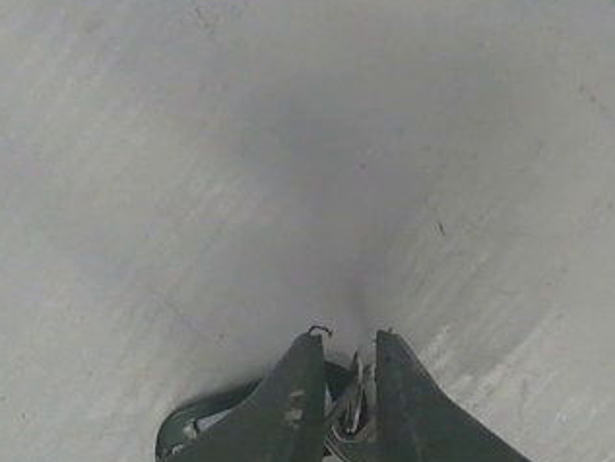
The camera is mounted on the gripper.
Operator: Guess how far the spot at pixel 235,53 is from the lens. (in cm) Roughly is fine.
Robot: 16 cm.
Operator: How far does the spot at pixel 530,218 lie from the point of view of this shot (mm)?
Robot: I'd say 163 mm.
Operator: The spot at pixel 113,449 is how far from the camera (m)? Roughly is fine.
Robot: It's roughly 0.17 m from the lens.
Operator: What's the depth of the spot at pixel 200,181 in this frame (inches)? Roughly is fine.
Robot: 6 in or so.
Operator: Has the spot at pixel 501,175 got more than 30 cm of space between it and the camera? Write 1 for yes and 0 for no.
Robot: 0
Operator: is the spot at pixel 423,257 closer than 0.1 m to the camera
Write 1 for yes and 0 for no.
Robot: 0
